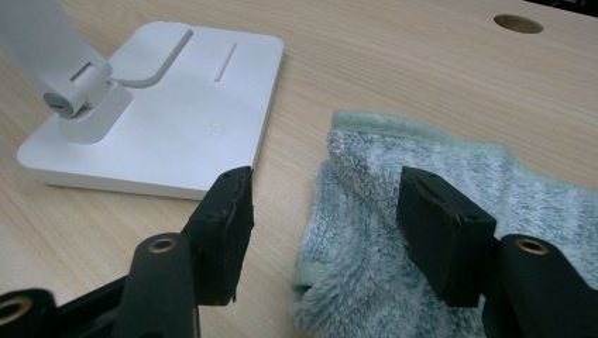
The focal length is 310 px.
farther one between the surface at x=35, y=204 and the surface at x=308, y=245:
The surface at x=35, y=204
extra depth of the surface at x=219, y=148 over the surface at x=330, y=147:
0.041 m
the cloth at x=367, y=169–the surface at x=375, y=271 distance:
0.038 m
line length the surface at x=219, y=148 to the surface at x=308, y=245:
0.079 m
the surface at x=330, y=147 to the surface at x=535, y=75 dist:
0.243 m
